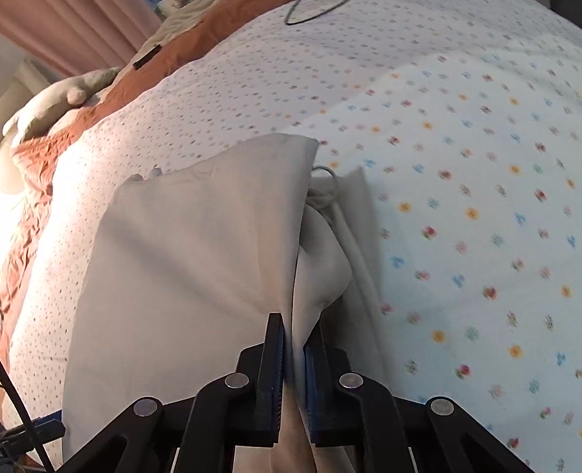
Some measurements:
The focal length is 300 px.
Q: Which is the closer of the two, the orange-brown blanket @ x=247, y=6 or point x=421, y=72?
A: Point x=421, y=72 is closest.
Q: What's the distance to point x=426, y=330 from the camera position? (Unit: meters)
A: Approximately 0.175 meters.
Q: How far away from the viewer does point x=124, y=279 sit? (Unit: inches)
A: I'd estimate 9.8 inches.
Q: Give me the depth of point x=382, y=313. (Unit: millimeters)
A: About 193 millimeters.
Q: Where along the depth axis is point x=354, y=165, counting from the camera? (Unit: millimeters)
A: Close to 267 millimeters.
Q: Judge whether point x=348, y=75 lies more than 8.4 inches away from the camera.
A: yep
